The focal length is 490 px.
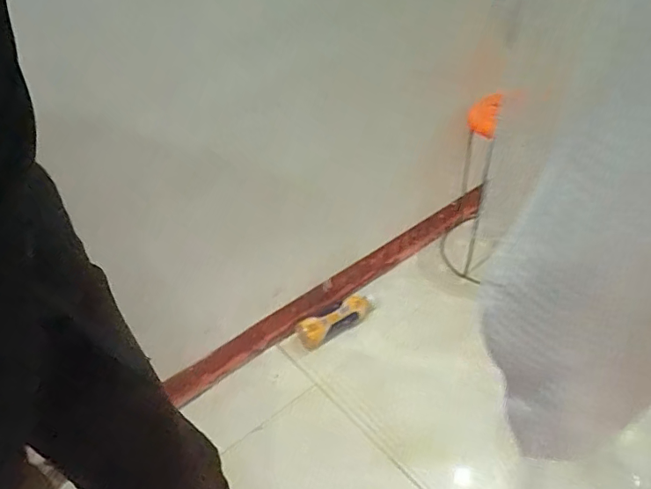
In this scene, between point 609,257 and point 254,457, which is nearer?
point 609,257

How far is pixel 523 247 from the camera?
0.921 feet

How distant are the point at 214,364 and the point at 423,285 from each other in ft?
1.89

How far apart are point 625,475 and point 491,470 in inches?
9.16

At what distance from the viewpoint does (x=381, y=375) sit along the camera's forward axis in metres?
1.15

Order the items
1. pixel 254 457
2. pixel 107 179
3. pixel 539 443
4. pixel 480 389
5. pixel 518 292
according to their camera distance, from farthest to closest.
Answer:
pixel 480 389, pixel 254 457, pixel 107 179, pixel 539 443, pixel 518 292

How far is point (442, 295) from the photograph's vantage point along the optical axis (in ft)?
4.16

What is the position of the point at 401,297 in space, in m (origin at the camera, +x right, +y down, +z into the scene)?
(0.203, 0.142, 1.315)

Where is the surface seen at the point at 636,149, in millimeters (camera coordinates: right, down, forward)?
(136, -41, 216)

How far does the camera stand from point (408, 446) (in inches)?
39.40

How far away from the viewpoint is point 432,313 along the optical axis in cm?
124.7

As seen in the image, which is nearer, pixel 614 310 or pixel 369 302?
pixel 614 310

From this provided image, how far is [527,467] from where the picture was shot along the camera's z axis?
0.93m

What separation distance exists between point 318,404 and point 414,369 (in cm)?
23.6

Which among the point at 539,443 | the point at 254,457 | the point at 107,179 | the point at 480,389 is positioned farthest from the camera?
the point at 480,389

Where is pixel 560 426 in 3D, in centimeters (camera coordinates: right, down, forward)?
(14.9, 11.6, 31.2)

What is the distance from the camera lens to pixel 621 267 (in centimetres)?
24.7

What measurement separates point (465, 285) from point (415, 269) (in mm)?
179

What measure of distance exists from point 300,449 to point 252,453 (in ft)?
0.31

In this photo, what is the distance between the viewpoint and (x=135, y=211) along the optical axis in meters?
0.81

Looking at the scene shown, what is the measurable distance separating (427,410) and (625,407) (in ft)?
2.66

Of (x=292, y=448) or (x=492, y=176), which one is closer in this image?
(x=292, y=448)

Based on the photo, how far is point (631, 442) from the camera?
3.016ft
